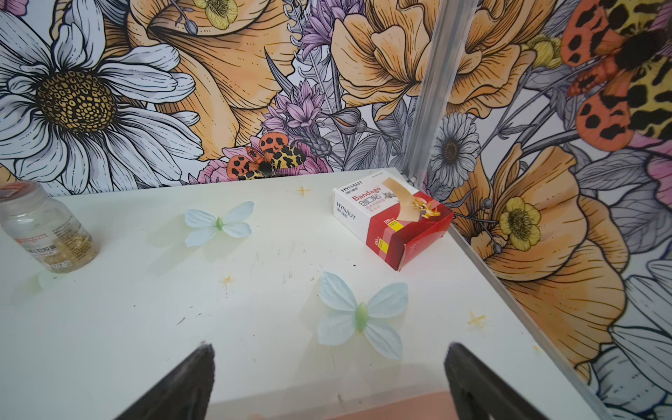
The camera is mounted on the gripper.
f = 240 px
How far from pixel (236, 269) is pixel (311, 298) in inches? Answer in JSON.
Answer: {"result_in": 4.0}
Please tell me the depth of pixel (449, 292) as seen from the camera. Give it in inches. Answer in JSON.
Answer: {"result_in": 10.8}
Say which is nearer to the lens: pixel (303, 71) or pixel (236, 269). Answer in JSON.
Answer: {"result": "pixel (236, 269)"}
Measure the straight-line distance from pixel (449, 292) to pixel (591, 243). Give it in inches. Answer in JSON.
Answer: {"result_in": 5.8}
